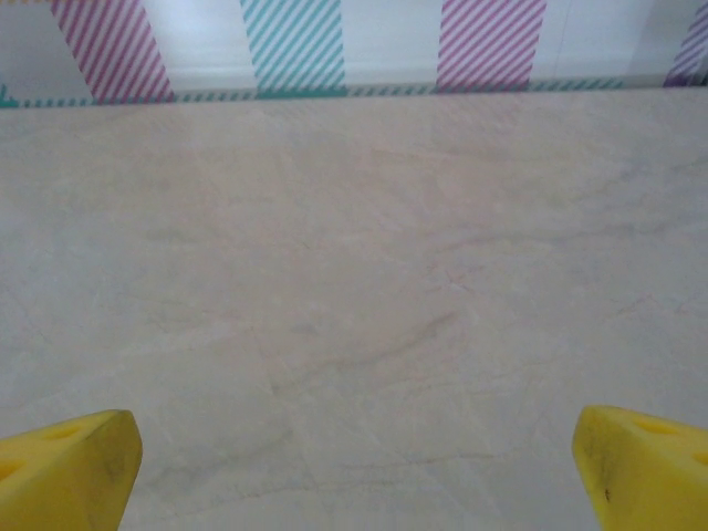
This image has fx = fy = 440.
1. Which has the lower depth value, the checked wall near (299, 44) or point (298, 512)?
Point (298, 512)
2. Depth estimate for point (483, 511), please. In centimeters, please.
~15.8 centimeters
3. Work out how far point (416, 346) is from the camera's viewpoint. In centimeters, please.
~20.7 centimeters
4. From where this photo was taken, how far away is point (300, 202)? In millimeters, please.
~289 millimeters
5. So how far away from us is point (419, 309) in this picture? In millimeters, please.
~223 millimeters
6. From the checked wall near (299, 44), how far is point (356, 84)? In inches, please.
~2.5 inches
